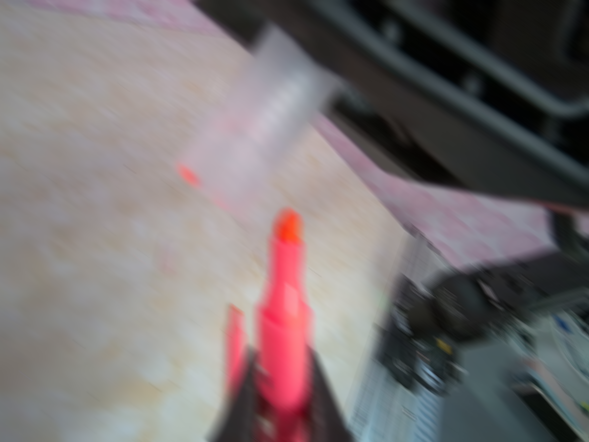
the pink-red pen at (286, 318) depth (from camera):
6 centimetres.
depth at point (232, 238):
34 centimetres.
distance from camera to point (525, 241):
59 centimetres.
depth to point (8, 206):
22 centimetres.
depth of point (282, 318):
6 centimetres.
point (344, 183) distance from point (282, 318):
56 centimetres.
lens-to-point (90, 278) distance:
23 centimetres.
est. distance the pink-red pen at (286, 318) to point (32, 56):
48 centimetres.
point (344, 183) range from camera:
60 centimetres.
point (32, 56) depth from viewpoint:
31 centimetres.
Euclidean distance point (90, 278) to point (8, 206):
10 centimetres.
